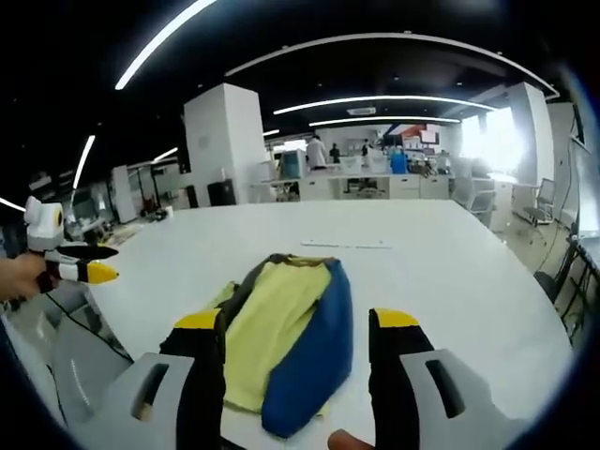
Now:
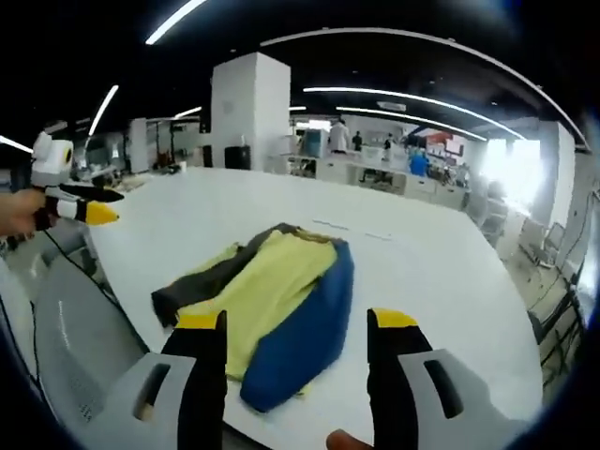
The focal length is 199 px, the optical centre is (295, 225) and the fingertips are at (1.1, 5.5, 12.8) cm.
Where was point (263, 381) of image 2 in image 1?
[279, 408]
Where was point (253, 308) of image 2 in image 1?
[255, 347]
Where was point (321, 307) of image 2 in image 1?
[322, 329]
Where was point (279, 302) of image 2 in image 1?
[280, 333]
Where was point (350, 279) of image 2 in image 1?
[347, 296]
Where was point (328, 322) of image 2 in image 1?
[332, 343]
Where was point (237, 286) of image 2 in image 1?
[238, 325]
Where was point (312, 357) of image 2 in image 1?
[323, 378]
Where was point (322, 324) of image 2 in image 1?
[327, 346]
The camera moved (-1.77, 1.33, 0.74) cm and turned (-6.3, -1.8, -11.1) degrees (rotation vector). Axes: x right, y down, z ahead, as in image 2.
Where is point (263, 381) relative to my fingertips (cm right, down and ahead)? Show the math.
Match in image 1: (279, 408)
Lens distortion: too large to triangulate
Depth by eye ≈ 17.7 cm
Right of the camera ≈ -3.8 cm
Down from the camera ≈ 18.2 cm
Offset = (right, down, depth) - fingertips = (-3.8, 18.2, 17.7) - (1.1, 5.5, 12.8) = (-4.9, 12.7, 4.9) cm
If I closed now, would that point be between the fingertips? no
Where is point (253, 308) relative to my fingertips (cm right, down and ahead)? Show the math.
Match in image 1: (255, 347)
Lens distortion: too large to triangulate
Depth by eye ≈ 29.7 cm
Right of the camera ≈ -6.8 cm
Down from the camera ≈ 13.5 cm
Offset = (right, down, depth) - fingertips = (-6.8, 13.5, 29.7) - (1.1, 5.5, 12.8) = (-7.9, 8.0, 16.9) cm
If I closed now, would that point be between the fingertips? no
